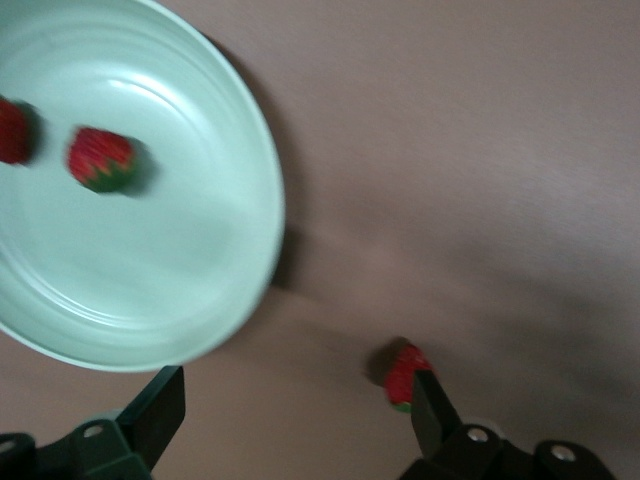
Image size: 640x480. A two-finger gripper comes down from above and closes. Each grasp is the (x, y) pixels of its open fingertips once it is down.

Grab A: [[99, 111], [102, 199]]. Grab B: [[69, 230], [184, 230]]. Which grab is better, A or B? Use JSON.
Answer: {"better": "A", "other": "misses"}

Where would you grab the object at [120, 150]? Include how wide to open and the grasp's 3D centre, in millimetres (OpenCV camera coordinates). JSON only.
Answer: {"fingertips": [[103, 103], [129, 207]], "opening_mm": 55, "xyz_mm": [-110, -47, 206]}

